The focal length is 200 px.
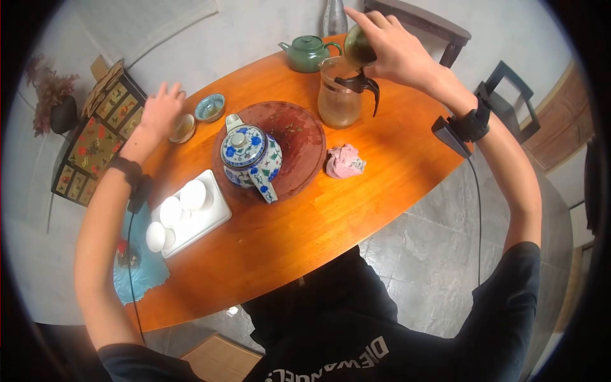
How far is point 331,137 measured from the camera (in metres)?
0.41

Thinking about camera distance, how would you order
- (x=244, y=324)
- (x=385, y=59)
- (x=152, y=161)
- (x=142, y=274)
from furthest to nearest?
1. (x=244, y=324)
2. (x=152, y=161)
3. (x=142, y=274)
4. (x=385, y=59)

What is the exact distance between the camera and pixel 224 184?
0.38 m

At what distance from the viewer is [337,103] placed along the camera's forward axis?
0.34 metres

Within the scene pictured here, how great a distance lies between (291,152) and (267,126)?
89 mm

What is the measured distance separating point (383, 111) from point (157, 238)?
58.1 centimetres

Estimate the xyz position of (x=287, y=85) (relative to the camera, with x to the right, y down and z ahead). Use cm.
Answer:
(-3.5, -26.5, 47.4)

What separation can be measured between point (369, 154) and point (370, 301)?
337mm

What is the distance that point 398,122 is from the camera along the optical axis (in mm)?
412

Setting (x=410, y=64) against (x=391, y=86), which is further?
(x=391, y=86)

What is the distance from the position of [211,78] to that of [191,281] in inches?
53.10

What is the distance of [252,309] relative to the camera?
19.05 inches

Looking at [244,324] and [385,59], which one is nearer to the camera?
[385,59]

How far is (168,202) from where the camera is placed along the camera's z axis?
325 mm

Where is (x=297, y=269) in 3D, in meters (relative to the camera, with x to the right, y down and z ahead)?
(-0.006, 0.153, 0.331)

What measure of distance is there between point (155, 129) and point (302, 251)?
34.2 cm

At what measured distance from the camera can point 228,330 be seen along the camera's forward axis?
85.8 cm

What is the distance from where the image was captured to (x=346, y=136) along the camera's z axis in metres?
0.41

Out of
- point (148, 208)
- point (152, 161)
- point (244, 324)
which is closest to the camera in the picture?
point (148, 208)

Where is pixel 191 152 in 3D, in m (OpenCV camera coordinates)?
(-0.275, -0.083, 0.435)

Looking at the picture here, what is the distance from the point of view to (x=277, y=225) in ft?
1.19

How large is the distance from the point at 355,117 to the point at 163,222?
45.6 centimetres

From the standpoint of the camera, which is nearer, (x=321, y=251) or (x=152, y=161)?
(x=321, y=251)
